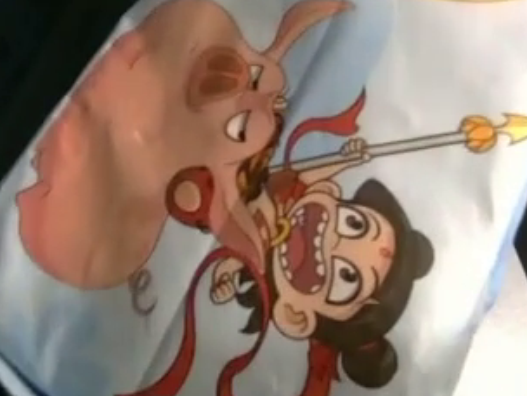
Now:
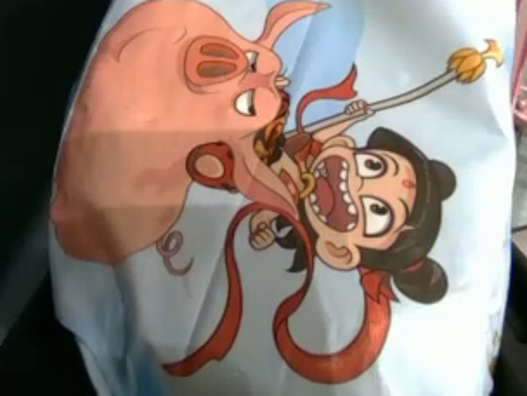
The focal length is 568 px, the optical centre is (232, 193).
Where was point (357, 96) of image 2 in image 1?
moved
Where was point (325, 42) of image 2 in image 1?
moved
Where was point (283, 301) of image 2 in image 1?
moved
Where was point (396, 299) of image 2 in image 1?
moved
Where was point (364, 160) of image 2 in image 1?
moved
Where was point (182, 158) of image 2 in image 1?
moved
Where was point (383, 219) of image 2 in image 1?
moved
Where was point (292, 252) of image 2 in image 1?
moved
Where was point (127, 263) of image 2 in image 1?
moved
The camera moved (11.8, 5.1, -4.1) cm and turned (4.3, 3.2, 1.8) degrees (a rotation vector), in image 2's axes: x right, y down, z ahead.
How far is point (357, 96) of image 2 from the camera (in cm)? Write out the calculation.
In image 1: it moved, so can't triangulate
Depth by eye ≈ 9.3 cm
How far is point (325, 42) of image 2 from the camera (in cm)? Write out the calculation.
In image 1: it moved, so can't triangulate
Depth by eye ≈ 9.8 cm
